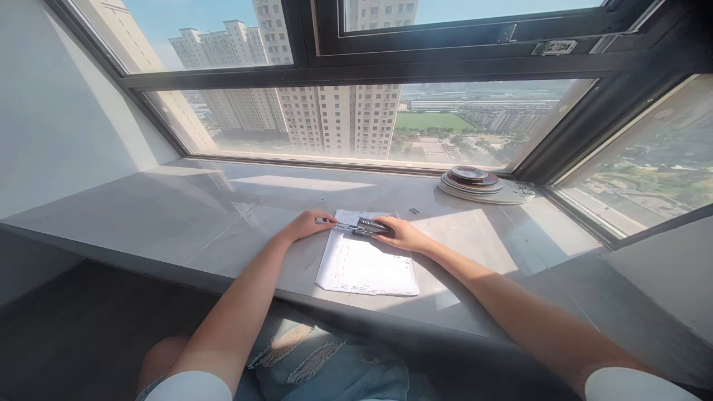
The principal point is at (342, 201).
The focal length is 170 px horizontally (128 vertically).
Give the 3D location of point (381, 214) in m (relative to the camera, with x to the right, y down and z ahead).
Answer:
(0.121, 0.055, 0.540)

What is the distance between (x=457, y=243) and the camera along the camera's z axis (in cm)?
44.2

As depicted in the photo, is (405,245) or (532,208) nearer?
(405,245)

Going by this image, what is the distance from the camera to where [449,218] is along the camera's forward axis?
52.2 centimetres

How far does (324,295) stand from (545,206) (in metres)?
0.780

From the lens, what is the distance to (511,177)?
709mm

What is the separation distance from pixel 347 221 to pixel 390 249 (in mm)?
157

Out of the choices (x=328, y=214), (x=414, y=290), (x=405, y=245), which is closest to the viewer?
(x=414, y=290)

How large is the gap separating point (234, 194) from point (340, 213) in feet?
1.462

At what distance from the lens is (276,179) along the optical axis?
0.792 metres

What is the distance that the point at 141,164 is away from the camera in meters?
0.928

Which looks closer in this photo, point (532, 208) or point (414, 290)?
point (414, 290)

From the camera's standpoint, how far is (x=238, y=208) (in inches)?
23.39

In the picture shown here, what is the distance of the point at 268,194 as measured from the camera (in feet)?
2.197

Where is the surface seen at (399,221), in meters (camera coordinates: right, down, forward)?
(0.134, 0.065, 0.408)

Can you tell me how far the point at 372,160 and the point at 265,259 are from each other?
81.2 cm

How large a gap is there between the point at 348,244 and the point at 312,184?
15.54 inches

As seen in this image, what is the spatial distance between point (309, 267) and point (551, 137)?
943mm

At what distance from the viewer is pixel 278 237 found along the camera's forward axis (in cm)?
39.2

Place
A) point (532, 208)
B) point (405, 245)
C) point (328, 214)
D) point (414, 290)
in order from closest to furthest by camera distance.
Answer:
1. point (414, 290)
2. point (405, 245)
3. point (328, 214)
4. point (532, 208)

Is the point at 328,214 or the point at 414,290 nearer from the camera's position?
the point at 414,290

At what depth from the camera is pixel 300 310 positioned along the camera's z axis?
19.62 inches

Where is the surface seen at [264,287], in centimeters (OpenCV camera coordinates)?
(-15.2, 22.3, 33.5)
